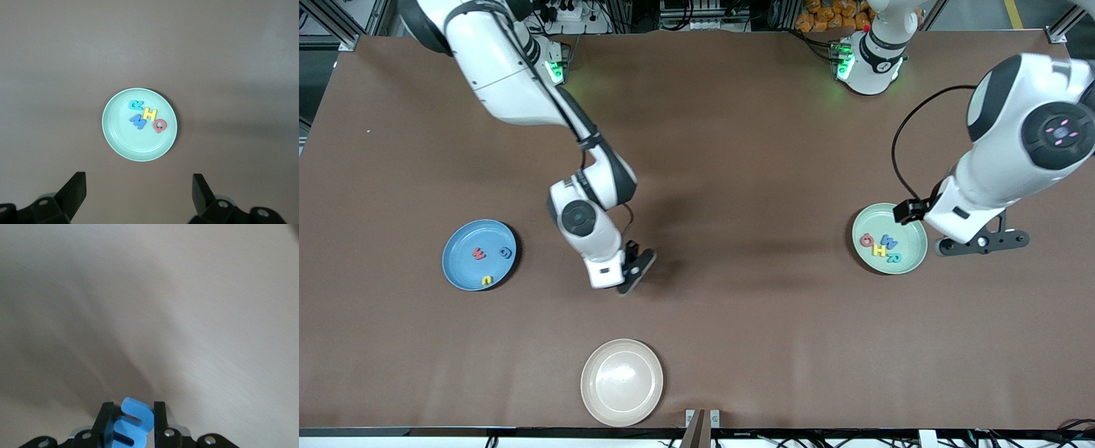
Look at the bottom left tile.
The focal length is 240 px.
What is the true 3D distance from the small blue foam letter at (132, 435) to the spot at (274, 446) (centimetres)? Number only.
10.3

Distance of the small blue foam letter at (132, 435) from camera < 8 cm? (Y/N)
N.

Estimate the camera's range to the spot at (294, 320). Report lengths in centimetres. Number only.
16.5

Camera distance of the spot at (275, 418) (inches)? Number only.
6.7

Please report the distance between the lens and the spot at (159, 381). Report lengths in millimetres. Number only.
166

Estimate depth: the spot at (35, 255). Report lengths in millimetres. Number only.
159

